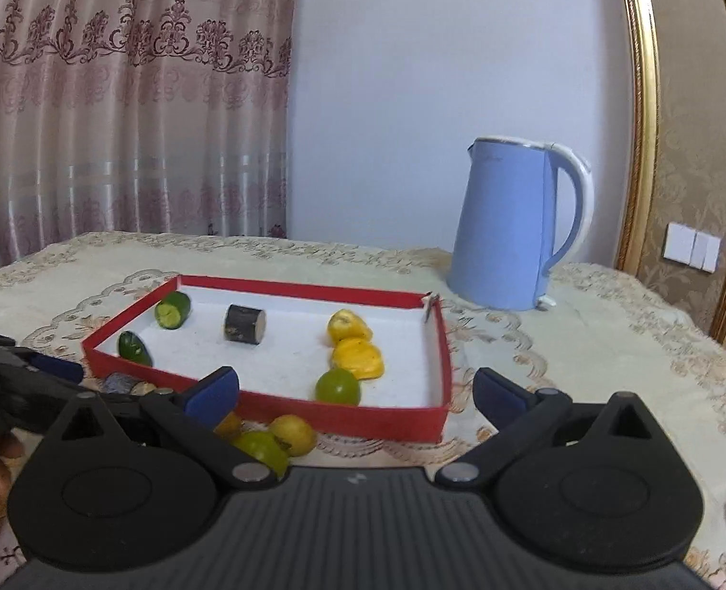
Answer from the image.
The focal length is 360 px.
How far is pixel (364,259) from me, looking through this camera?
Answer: About 62.6 cm
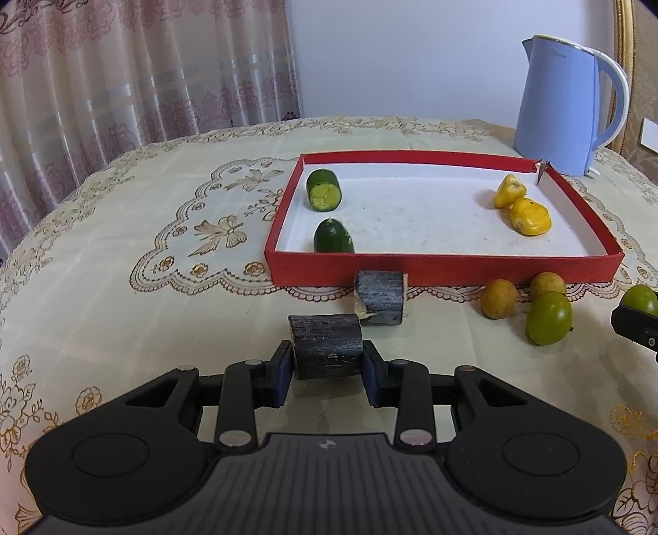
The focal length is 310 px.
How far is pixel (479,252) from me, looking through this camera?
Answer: About 24.2 cm
